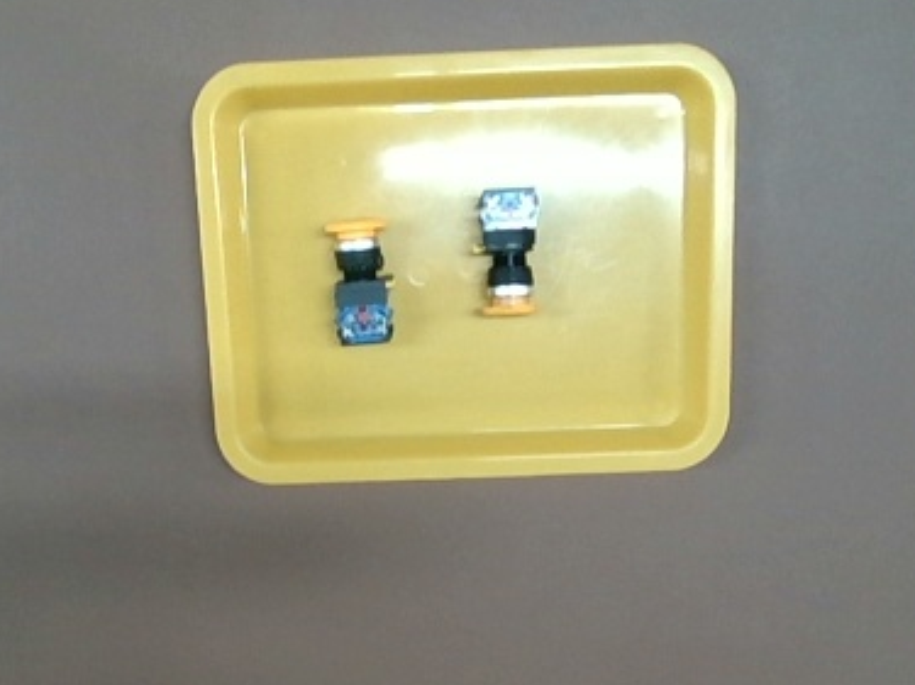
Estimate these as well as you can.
need width of the yellow tray
(in cm) Just the number.
Answer: 33.3
